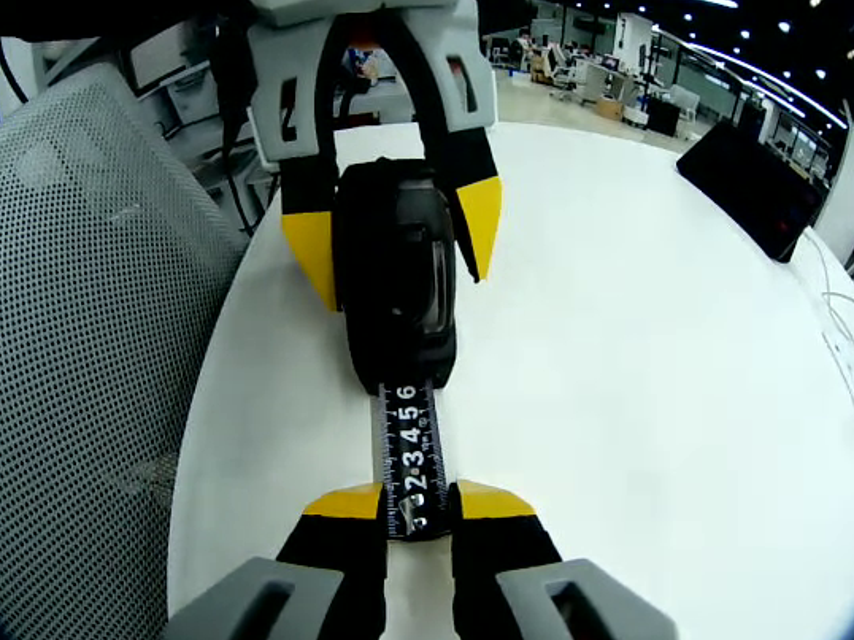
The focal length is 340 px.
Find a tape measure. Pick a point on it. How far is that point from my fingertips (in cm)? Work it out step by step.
Where the fingertips would meet: pixel (421, 480), depth ≈ 12.5 cm
Tape measure: pixel (413, 453), depth ≈ 12.4 cm
Forward = object depth − fingertip depth = 12.4 − 12.5 = -0.1 cm
Right of the fingertips ≈ -0.3 cm
Down from the fingertips ≈ -1.3 cm
Straight-line distance = √(forward² + right² + down²) = √((-0.1)² + (-0.3)² + (-1.3)²) = 1.3 cm
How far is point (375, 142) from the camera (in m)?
0.376
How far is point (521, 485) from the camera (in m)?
0.125
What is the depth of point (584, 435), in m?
0.136
